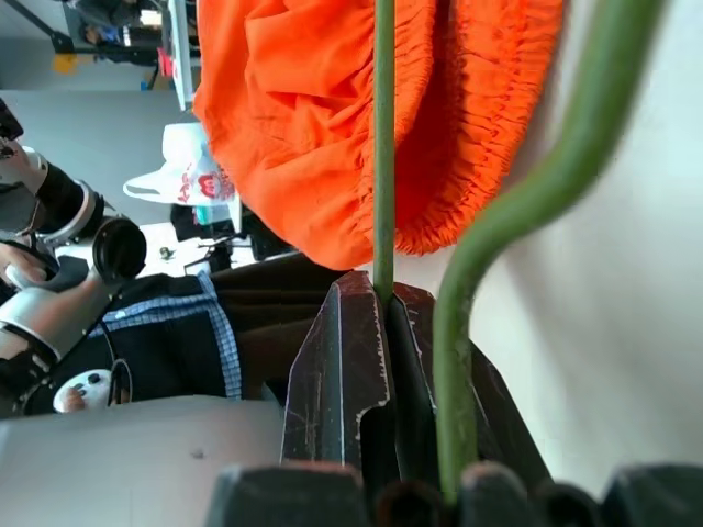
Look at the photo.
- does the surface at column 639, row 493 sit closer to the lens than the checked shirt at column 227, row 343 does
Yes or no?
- Yes
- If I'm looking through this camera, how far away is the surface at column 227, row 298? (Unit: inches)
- Depth: 29.1in.
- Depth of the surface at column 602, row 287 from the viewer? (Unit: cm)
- Close to 10.1cm.
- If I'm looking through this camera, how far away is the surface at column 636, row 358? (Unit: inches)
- It's roughly 3.7in from the lens.
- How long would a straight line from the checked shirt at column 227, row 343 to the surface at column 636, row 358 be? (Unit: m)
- That's roughly 0.624m.
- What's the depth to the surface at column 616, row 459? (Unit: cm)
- Its depth is about 10.3cm.
